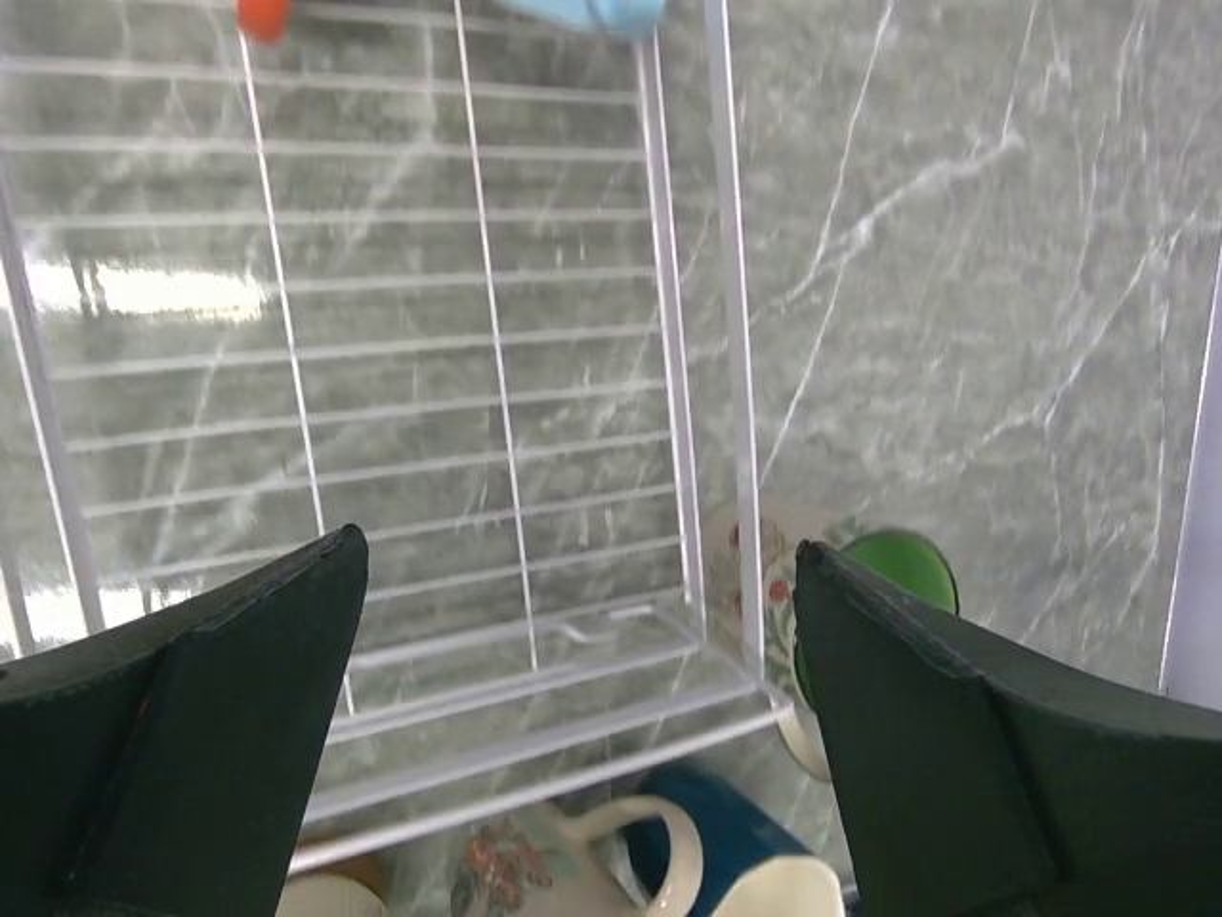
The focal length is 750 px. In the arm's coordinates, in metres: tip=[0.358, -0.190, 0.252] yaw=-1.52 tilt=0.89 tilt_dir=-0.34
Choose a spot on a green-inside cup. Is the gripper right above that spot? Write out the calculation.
Green-inside cup: pixel (902, 554)
Where the gripper would land: (392, 462)
Error right in the picture ≈ 0.225 m
Error up in the picture ≈ -0.042 m
Picture right, in the arm's axes = (cos(yaw), sin(yaw)) = (cos(-1.52), sin(-1.52)) = (0.051, -0.999)
Picture up, in the arm's axes = (-sin(yaw), cos(yaw)) = (0.999, 0.051)
Move = error right × picture right + error up × picture up = 0.225 × (0.051, -0.999) + (-0.042) × (0.999, 0.051) = (-0.030, -0.227) m
New position = tip + move = (0.358, -0.190) + (-0.030, -0.227) = (0.328, -0.417) m
Distance to move = √((-0.030)² + (-0.227)²) = 0.229 m
Lined up (within 0.02 m)? 0.229 ≥ 0.02, so no
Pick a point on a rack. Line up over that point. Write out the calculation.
Rack: pixel (337, 276)
Where the gripper would land: (392, 462)
Error right in the picture ≈ -0.025 m
Error up in the picture ≈ 0.087 m
Picture right, in the arm's axes = (cos(yaw), sin(yaw)) = (cos(-1.52), sin(-1.52)) = (0.051, -0.999)
Picture up, in the arm's axes = (-sin(yaw), cos(yaw)) = (0.999, 0.051)
Move = error right × picture right + error up × picture up = -0.025 × (0.051, -0.999) + 0.087 × (0.999, 0.051) = (0.086, 0.029) m
New position = tip + move = (0.358, -0.190) + (0.086, 0.029) = (0.444, -0.161) m
Distance to move = √(0.086² + 0.029²) = 0.091 m
Lined up before the move (within 0.02 m)? 0.091 ≥ 0.02, so no
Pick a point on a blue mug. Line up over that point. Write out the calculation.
Blue mug: pixel (760, 870)
Where the gripper would land: (392, 462)
Error right in the picture ≈ 0.146 m
Error up in the picture ≈ -0.183 m
Picture right, in the arm's axes = (cos(yaw), sin(yaw)) = (cos(-1.52), sin(-1.52)) = (0.051, -0.999)
Picture up, in the arm's axes = (-sin(yaw), cos(yaw)) = (0.999, 0.051)
Move = error right × picture right + error up × picture up = 0.146 × (0.051, -0.999) + (-0.183) × (0.999, 0.051) = (-0.175, -0.155) m
New position = tip + move = (0.358, -0.190) + (-0.175, -0.155) = (0.183, -0.345) m
Distance to move = √((-0.175)² + (-0.155)²) = 0.234 m
Lined up before the move (within 0.02 m)? 0.234 ≥ 0.02, so no
